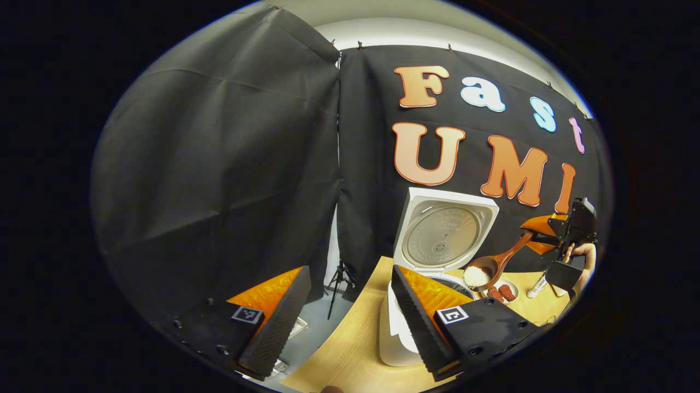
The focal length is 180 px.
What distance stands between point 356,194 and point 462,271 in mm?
697

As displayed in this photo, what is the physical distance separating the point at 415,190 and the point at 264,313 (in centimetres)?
34.5

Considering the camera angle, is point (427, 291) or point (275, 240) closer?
point (427, 291)

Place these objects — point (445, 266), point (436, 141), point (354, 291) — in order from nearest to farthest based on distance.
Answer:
1. point (445, 266)
2. point (436, 141)
3. point (354, 291)

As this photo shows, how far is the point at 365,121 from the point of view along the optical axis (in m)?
0.835

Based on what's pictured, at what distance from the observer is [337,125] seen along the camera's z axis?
878mm

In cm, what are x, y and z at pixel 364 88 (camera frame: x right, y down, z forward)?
(7.8, -69.9, 79.5)

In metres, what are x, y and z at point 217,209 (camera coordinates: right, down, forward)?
(-0.360, 0.037, 0.375)

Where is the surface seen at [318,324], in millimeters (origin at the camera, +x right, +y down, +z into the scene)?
(-227, 1005, 899)

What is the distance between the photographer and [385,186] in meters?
0.882

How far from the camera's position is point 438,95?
0.623m

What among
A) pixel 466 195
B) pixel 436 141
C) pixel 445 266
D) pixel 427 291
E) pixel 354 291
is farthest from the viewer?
pixel 354 291

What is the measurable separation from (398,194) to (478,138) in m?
0.508

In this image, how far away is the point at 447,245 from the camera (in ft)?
1.232

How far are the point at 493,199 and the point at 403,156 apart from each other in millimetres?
492

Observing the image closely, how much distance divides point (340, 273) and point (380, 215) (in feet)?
1.791

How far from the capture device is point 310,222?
2.566ft

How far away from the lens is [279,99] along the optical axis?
0.479m

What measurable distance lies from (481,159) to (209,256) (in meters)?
1.072

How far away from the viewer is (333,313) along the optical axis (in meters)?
1.004

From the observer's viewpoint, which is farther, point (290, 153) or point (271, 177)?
point (290, 153)

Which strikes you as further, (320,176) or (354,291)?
(354,291)

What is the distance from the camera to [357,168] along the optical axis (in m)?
0.901
